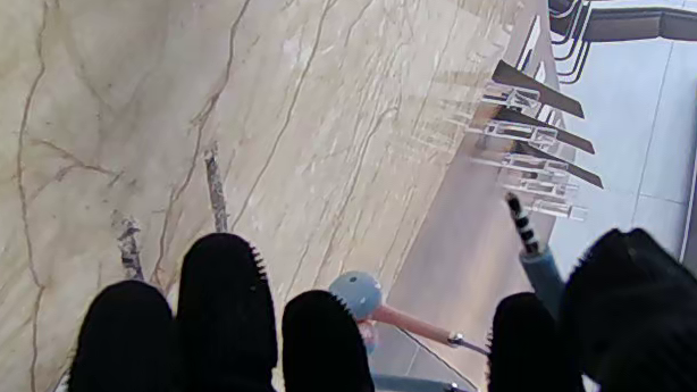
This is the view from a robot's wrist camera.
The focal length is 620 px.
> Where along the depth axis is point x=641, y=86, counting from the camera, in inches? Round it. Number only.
38
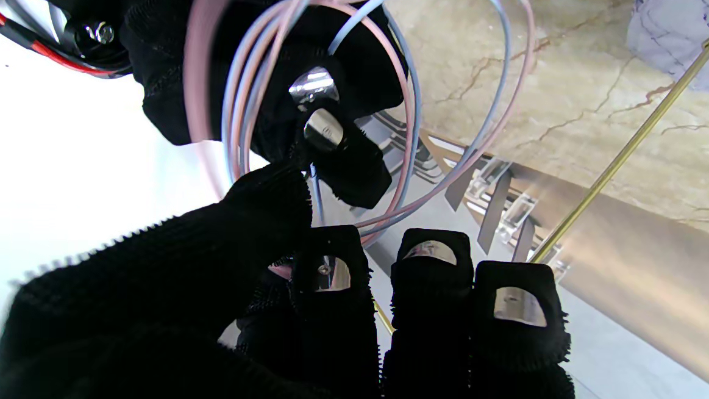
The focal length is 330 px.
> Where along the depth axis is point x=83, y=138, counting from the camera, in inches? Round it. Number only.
48
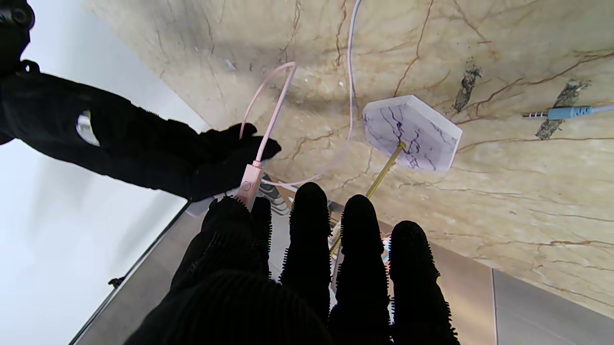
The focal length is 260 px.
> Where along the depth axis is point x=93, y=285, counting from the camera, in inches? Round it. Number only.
61
